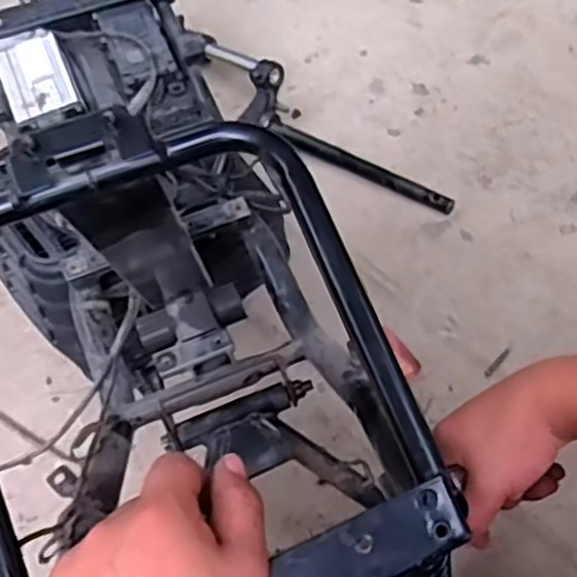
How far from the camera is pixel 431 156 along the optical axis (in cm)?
112.2

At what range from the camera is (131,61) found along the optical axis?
0.852 m

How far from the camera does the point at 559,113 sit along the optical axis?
116.4 centimetres

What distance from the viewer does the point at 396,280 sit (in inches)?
39.54

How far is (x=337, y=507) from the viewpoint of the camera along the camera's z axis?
816 mm

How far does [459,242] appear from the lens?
40.02 inches

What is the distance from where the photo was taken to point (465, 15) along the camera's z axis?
131.4cm

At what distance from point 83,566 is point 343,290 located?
0.593ft

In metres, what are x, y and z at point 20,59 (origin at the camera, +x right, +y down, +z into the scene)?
(-0.283, -0.249, 0.864)

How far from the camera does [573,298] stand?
3.119ft

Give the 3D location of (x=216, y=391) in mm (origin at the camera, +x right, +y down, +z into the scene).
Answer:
(-63, 99, 695)

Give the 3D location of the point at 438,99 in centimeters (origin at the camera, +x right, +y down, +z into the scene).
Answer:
(25.9, -31.9, 119.2)

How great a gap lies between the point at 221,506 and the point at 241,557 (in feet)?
0.095

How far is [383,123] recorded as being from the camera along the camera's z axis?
3.879 ft

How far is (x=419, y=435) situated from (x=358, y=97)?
0.963 m
